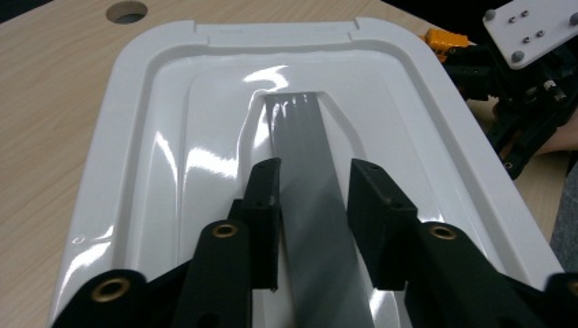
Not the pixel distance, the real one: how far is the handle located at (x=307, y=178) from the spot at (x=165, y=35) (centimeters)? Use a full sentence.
distance from the handle located at (x=307, y=178) to the spot at (x=165, y=35) is roughly 11.6 cm

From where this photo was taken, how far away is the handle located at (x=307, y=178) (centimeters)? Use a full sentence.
Measured from the camera, the handle located at (x=307, y=178) is 12.1 cm away.

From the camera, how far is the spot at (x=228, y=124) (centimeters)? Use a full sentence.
Seen from the camera, the spot at (x=228, y=124) lies at a depth of 14.6 cm.

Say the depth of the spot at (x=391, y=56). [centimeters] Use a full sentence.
The spot at (x=391, y=56) appears at a camera distance of 17.5 cm.

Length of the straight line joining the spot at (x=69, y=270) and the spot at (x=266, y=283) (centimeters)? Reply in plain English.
Straight-line distance, the spot at (x=69, y=270) to the spot at (x=266, y=283): 5.9 cm.

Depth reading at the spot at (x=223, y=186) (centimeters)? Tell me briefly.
The spot at (x=223, y=186) is at a depth of 12.3 cm.

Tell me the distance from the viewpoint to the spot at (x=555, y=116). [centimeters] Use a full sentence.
The camera is separated from the spot at (x=555, y=116) by 21.6 cm.

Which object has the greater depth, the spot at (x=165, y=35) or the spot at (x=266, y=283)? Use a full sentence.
In this photo, of the spot at (x=165, y=35) and the spot at (x=266, y=283), the more distant one is the spot at (x=165, y=35).

